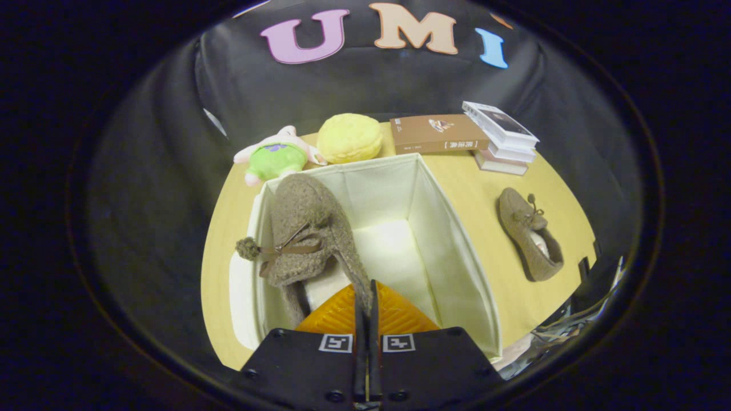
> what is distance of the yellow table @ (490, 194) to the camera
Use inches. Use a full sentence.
The range from the camera to the yellow table @ (490, 194) is 15.6 in.
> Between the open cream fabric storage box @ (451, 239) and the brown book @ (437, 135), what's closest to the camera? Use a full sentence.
The open cream fabric storage box @ (451, 239) and the brown book @ (437, 135) differ in depth, and the closer of them is the open cream fabric storage box.
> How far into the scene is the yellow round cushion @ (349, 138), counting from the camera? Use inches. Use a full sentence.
The yellow round cushion @ (349, 138) sits 15.1 in from the camera.
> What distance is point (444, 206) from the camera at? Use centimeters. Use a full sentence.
Point (444, 206) lies at roughly 17.9 cm from the camera.
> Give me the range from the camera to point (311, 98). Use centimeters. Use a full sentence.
From where the picture was taken, point (311, 98) is about 61.1 cm away.
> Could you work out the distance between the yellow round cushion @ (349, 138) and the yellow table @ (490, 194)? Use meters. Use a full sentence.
The distance from the yellow round cushion @ (349, 138) to the yellow table @ (490, 194) is 0.372 m.
